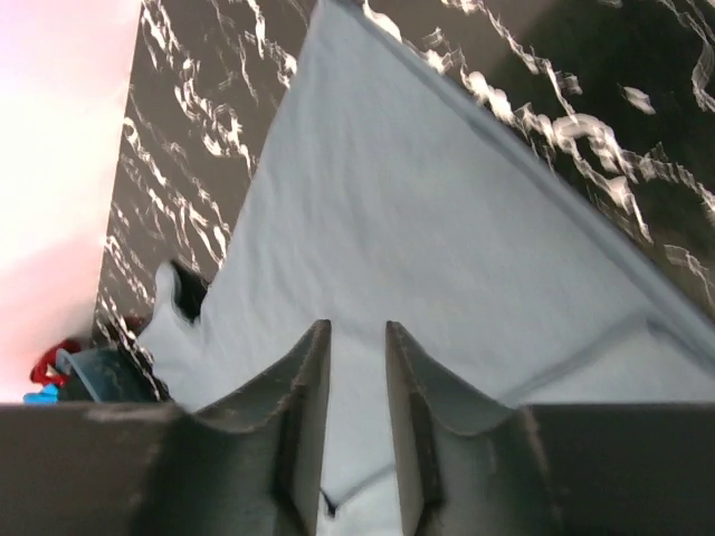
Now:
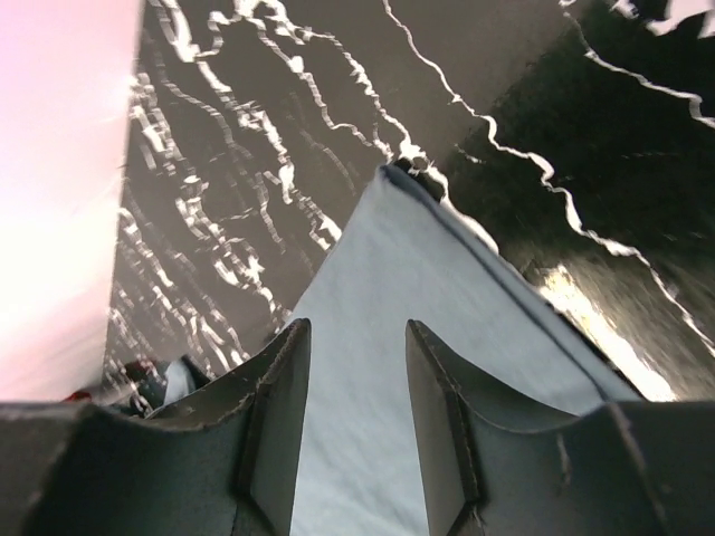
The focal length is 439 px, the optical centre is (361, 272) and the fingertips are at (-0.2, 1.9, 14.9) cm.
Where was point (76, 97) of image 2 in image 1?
out of view
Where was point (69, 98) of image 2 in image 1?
out of view
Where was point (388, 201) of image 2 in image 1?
[328, 18]
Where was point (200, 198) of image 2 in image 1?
[192, 79]
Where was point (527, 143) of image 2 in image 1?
out of view
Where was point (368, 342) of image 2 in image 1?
[320, 155]
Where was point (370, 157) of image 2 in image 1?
out of view
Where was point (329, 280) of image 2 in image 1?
[291, 110]
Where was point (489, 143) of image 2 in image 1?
out of view
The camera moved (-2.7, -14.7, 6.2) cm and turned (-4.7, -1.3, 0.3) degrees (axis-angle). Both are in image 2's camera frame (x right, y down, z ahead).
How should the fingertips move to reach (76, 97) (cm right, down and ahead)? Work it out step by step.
Same point in image 1: out of view, so can't triangulate
Depth by eye ≈ 28.5 cm
Right of the camera ≈ -18.8 cm
Down from the camera ≈ -11.6 cm
Offset = (right, down, depth) - fingertips = (-18.8, -11.6, 28.5) - (-0.2, 1.9, 14.9) = (-18.6, -13.5, 13.6) cm
Between the fingers? no
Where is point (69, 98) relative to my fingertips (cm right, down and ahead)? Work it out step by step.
Same point in image 1: out of view, so can't triangulate
Depth by eye ≈ 28.2 cm
Right of the camera ≈ -19.1 cm
Down from the camera ≈ -11.4 cm
Offset = (right, down, depth) - fingertips = (-19.1, -11.4, 28.2) - (-0.2, 1.9, 14.9) = (-18.9, -13.3, 13.3) cm
Between the fingers? no
